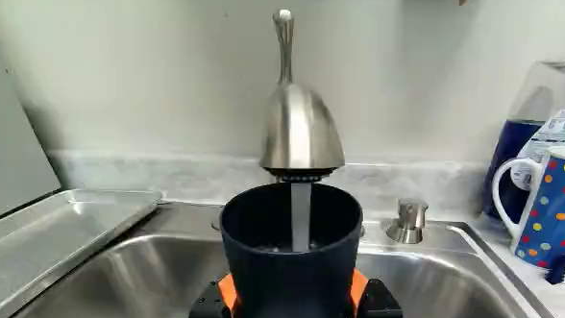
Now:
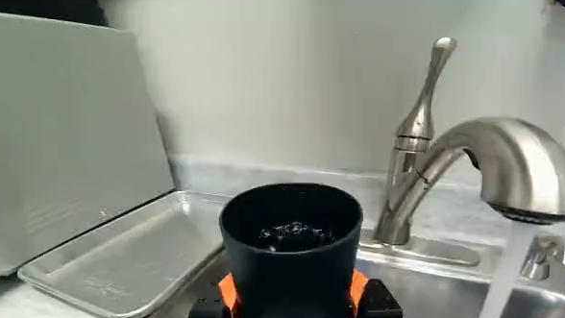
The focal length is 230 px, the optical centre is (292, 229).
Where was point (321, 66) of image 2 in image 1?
[197, 45]
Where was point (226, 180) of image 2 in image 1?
[121, 173]
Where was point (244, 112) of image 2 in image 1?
[127, 98]
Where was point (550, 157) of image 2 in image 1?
[310, 115]
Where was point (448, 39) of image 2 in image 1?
[287, 12]
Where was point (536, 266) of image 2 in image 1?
[410, 232]
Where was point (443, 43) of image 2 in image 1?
[283, 16]
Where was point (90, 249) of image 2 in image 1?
out of view
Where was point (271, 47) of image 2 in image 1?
[141, 25]
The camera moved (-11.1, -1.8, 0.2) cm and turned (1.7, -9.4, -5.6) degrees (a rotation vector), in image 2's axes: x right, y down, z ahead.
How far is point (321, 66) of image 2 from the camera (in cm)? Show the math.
Same point in image 1: (197, 45)
Lens distortion: small
Without the rotation = (197, 45) rotated by (-1.7, 9.4, 5.6) degrees = (257, 58)
Disparity in x = 257 - 321 = -64 px
Pixels from centre = 257 - 292 = -35 px
Depth = (focal length * move right - pixels from centre * move ahead) / disparity = (230 * (-11.1) - (-35) * 0.2) / (-64) = (-2553 - (-7)) / (-64) = -2546 / (-64) = 39.8 cm
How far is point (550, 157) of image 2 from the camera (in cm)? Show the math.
Same point in image 1: (310, 115)
Lens distortion: too large to triangulate
Depth by eye ≈ 12.7 cm
